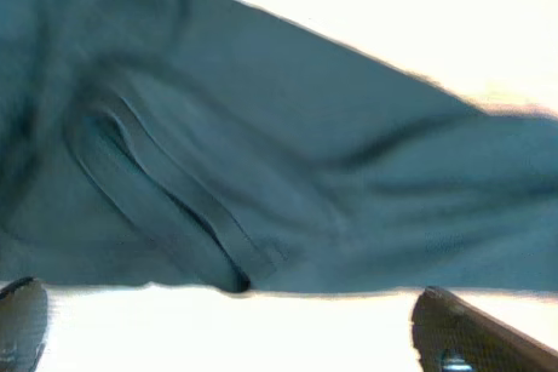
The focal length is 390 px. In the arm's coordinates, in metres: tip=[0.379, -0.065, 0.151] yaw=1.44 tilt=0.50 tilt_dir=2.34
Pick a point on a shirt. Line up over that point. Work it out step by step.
Shirt: pixel (243, 172)
Going straight down, the gripper lands at: (152, 199)
Gap right in the picture ≈ 0.060 m
Gap up in the picture ≈ 0.014 m
Picture right, in the arm's axes = (cos(yaw), sin(yaw)) = (cos(1.44), sin(1.44)) = (0.130, 0.991)
Picture up, in the arm's axes = (-sin(yaw), cos(yaw)) = (-0.991, 0.130)
Move = gap right · picture right + gap up · picture up = 0.060 · (0.130, 0.991) + 0.014 · (-0.991, 0.130) = (-0.006, 0.061) m
Goal = tip + move = (0.379, -0.065) + (-0.006, 0.061) = (0.373, -0.004) m
Length of the move = √((-0.006)² + 0.061²) = 0.061 m
Lined up before the move (within 0.02 m)? 0.061 ≥ 0.02, so no
